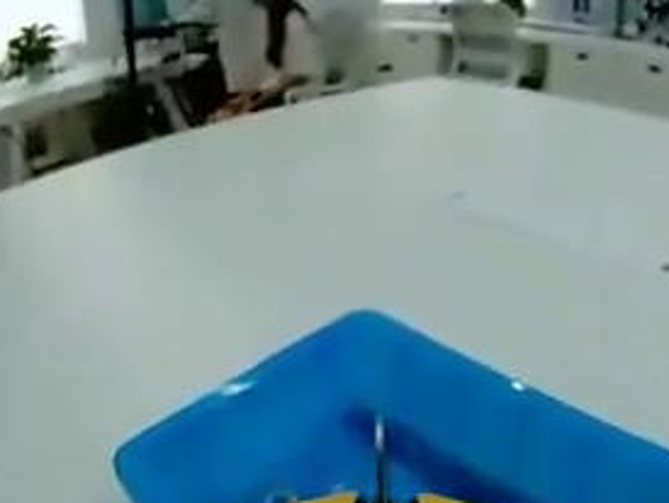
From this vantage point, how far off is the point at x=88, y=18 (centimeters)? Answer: The camera is 383.2 centimeters from the point at x=88, y=18.
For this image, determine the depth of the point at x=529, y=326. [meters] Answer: 0.281 meters from the camera.
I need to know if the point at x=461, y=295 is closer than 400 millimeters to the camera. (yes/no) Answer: Yes
